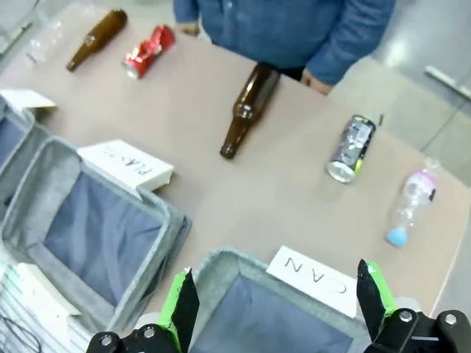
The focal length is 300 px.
Would the dark can at (351,149) make it through a 3 cm-wide passage? Write 1 for yes and 0 for no. Answer: 0
I want to know how far the dark can at (351,149) is from the camera. In centimetres, please. Tell me briefly. Answer: Close to 47.5 cm.
Depth to the red can at (149,50), please. In centimetres, please. Answer in a sentence. Answer: The red can at (149,50) sits about 52.9 cm away.
